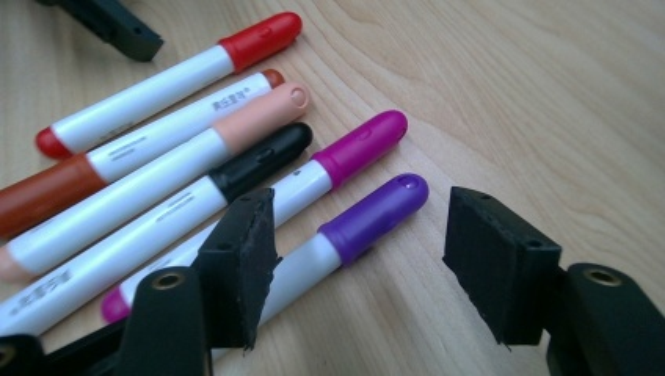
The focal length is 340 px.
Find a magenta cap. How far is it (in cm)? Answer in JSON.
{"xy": [375, 137], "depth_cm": 14.3}
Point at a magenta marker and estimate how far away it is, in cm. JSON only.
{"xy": [342, 160], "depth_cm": 13.7}
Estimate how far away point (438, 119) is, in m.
0.17
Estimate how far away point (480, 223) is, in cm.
8.1
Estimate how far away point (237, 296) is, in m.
0.07
